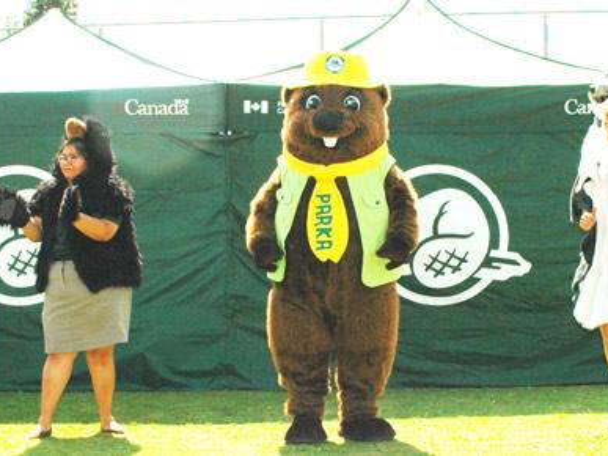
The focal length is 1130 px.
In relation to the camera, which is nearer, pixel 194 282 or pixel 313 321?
pixel 313 321

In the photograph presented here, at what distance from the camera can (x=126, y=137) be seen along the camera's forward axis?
282 inches

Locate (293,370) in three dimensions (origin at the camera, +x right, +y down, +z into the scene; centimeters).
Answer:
(-5, 63, 502)

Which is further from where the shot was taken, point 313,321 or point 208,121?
point 208,121

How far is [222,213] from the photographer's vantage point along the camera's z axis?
715 centimetres

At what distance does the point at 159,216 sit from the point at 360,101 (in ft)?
8.09

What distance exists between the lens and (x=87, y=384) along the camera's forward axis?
7.21 metres

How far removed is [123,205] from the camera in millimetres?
5317

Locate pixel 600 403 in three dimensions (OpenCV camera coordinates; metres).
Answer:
(1.69, 1.00, 6.40)

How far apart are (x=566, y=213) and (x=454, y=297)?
0.91 meters

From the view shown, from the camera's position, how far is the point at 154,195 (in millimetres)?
7192

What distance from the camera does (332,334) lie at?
5.09 m

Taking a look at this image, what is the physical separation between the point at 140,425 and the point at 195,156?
1.99m

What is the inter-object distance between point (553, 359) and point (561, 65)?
1991mm

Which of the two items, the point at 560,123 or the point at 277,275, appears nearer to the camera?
the point at 277,275

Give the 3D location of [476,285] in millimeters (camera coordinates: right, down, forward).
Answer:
(1087, 361, 7104)

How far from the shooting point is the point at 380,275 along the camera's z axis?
4.98 m

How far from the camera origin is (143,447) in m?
5.13

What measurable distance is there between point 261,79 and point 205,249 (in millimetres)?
1131

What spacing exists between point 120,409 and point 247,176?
1660 millimetres

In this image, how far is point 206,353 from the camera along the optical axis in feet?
23.4
